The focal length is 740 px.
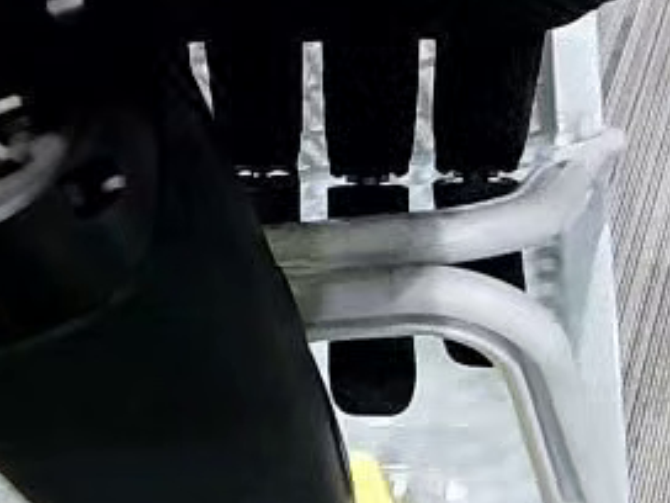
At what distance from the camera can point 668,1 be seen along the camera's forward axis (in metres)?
0.814

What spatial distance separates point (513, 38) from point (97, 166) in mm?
57

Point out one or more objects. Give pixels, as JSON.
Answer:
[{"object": "basket handle", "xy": [506, 319]}]

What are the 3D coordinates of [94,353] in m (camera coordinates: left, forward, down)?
(0.018, 0.055, 0.008)

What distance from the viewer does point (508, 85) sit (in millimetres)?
104

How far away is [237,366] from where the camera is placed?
0.063 metres

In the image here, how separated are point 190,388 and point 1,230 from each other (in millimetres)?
21

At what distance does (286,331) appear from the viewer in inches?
2.71

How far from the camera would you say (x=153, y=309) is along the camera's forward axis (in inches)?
2.19

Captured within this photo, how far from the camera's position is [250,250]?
6.3 cm

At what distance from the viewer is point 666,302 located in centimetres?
64.7

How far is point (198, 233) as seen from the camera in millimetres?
57

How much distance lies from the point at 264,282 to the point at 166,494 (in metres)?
0.022

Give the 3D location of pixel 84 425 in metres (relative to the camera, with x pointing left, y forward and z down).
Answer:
(0.021, 0.060, 0.014)
